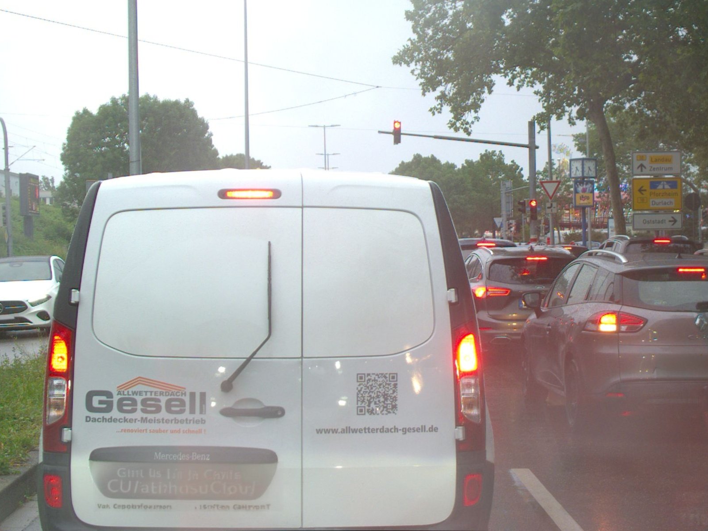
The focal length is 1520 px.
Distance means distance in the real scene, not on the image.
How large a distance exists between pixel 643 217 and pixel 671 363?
32.7 meters

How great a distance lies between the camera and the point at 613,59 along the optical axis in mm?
35728

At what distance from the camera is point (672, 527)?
36.9 ft

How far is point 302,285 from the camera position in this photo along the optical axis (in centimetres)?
550

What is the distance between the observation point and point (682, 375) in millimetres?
11355

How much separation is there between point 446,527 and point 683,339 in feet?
20.4

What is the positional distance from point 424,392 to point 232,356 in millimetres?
706

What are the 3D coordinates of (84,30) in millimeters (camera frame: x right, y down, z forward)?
(-1000, -866, 5618)

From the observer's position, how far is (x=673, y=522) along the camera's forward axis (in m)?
11.3

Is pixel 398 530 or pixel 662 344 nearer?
pixel 398 530

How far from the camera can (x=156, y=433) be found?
549 centimetres

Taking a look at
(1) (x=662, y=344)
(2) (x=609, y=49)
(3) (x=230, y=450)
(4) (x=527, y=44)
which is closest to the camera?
(3) (x=230, y=450)

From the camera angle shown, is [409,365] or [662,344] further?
[662,344]

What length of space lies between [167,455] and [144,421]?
0.15 meters

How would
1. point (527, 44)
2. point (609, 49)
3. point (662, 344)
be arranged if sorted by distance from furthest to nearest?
point (527, 44) > point (609, 49) > point (662, 344)

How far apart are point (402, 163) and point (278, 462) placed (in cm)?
116

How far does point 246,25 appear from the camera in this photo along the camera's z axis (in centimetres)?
549

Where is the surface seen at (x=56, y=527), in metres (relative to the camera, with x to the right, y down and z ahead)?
(-1.08, 0.94, 5.48)

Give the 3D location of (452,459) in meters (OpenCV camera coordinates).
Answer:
(0.36, 0.70, 5.51)

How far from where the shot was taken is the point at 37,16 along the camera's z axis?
548 centimetres

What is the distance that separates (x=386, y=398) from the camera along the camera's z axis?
216 inches

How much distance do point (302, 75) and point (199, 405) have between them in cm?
124
